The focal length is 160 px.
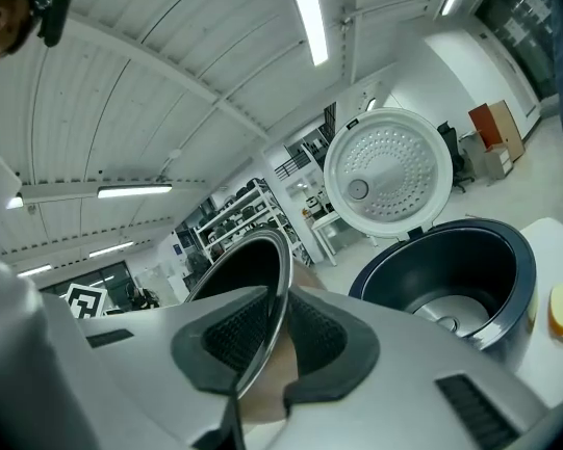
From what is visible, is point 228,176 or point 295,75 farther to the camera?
point 228,176

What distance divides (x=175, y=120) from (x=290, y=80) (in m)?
1.809

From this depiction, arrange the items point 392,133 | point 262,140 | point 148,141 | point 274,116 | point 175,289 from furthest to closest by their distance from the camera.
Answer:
point 175,289 → point 262,140 → point 274,116 → point 148,141 → point 392,133

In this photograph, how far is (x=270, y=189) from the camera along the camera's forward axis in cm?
315.5

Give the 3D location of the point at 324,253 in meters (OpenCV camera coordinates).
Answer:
(0.878, 0.588, 3.188)

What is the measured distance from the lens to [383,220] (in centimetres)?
31.2

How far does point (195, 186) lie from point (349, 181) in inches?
148.11

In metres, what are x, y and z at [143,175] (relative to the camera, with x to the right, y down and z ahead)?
(-2.339, -0.789, 2.046)

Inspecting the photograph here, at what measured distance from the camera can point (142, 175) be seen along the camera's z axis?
202.1 cm

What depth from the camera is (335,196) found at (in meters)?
0.349

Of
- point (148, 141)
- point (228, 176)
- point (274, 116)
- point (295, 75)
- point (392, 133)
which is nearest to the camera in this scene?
point (392, 133)

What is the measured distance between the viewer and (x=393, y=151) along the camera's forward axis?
10.23 inches

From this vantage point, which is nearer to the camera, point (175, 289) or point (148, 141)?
point (148, 141)

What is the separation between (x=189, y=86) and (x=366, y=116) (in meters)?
1.759

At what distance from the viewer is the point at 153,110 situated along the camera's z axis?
1.198m

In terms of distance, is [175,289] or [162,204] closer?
[162,204]

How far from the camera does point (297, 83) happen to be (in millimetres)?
1974

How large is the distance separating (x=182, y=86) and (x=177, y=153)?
888 mm

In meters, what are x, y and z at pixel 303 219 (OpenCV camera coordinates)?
(0.434, -0.101, 3.102)

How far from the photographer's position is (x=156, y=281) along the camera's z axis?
4272 millimetres

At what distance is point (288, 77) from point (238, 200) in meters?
2.329

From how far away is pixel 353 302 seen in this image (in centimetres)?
7.8

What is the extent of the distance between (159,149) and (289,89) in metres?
2.275
